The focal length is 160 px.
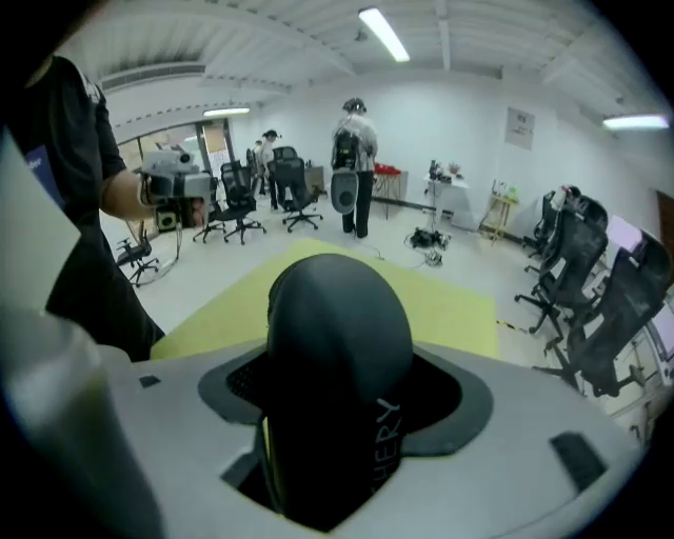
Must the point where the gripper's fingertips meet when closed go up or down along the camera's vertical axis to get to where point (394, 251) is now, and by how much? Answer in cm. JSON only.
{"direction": "up", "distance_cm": 21.8}

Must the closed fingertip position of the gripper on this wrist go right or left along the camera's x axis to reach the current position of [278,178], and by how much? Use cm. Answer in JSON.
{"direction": "left", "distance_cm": 73.4}

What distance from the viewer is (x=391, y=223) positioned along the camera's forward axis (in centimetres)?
239.3

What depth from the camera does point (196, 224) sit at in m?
2.533

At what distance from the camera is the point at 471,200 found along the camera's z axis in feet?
7.308

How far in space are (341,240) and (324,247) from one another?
1494 mm

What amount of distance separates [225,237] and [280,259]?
218.1cm

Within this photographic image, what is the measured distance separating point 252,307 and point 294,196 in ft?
6.395

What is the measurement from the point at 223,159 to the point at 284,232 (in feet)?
14.305

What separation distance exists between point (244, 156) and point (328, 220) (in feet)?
13.883

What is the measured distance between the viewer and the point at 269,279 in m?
0.417

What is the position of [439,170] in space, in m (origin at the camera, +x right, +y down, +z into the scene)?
(1.710, -1.616, 2.205)

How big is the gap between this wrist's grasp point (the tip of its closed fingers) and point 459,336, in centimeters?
31.0

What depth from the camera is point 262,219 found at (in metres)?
2.678

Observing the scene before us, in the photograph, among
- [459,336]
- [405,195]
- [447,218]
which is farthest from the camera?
[405,195]

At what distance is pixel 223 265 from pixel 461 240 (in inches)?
128.47

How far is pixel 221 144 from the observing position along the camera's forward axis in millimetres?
3583

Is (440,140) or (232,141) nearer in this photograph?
(440,140)

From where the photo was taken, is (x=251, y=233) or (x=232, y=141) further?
(x=232, y=141)

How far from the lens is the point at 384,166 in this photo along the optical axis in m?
2.396

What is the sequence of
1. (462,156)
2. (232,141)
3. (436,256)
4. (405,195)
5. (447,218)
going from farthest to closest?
(232,141) > (405,195) > (447,218) > (462,156) > (436,256)

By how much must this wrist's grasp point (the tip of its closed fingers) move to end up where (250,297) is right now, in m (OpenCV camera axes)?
(-0.216, 0.029, 0.259)

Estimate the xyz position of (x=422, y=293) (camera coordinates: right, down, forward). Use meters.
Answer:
(0.210, 0.071, 0.369)

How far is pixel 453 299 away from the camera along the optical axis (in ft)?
1.124

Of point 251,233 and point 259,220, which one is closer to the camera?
point 251,233

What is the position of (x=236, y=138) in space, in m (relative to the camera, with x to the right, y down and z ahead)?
(-3.243, -4.004, 3.710)

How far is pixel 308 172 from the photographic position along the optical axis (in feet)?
11.355
